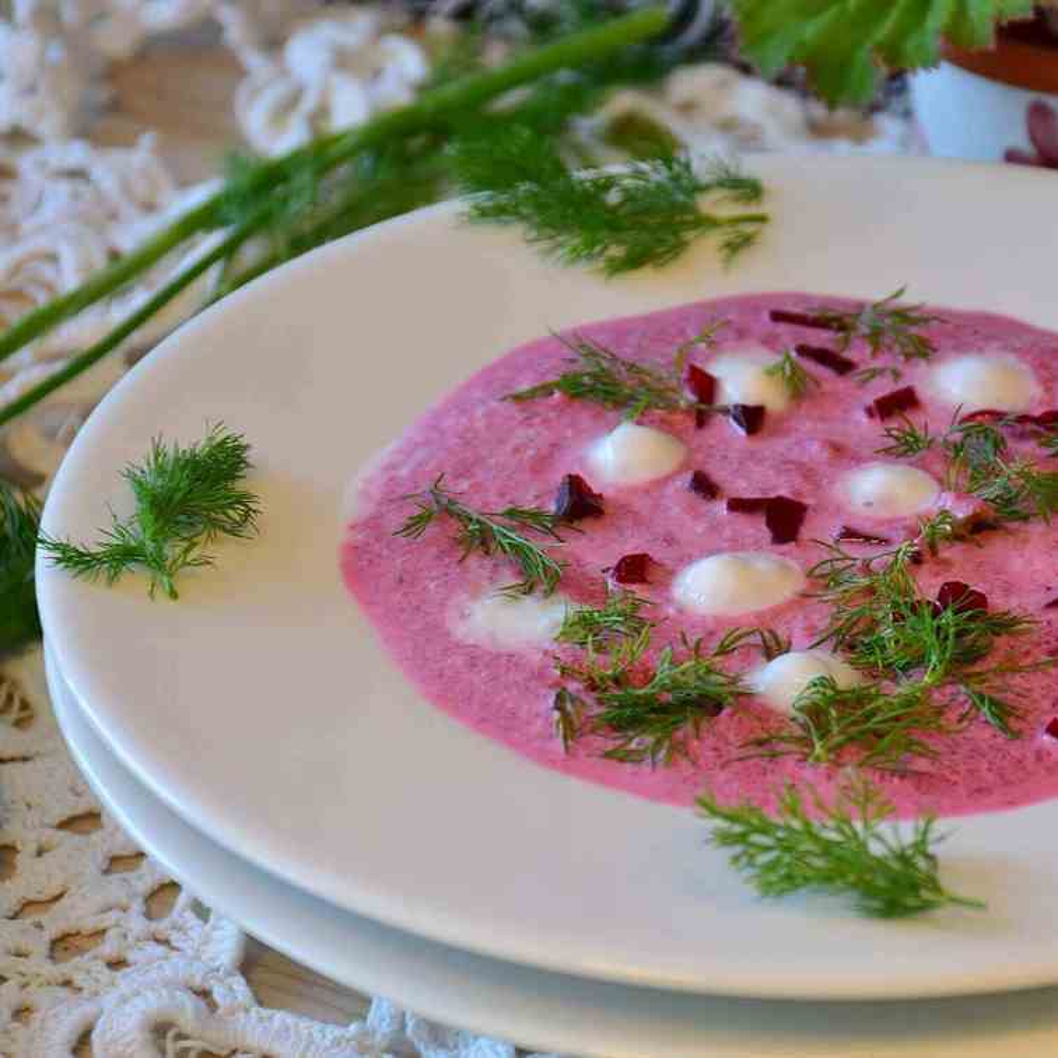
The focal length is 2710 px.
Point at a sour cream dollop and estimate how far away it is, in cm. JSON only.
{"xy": [736, 582], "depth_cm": 44.6}
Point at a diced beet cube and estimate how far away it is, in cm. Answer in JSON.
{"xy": [803, 319], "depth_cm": 51.8}
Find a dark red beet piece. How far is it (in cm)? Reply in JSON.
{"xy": [774, 514], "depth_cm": 46.6}
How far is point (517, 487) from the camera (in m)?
0.48
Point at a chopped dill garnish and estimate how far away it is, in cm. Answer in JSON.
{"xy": [602, 203], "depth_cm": 54.1}
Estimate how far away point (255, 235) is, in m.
0.58
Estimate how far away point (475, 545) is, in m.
0.46
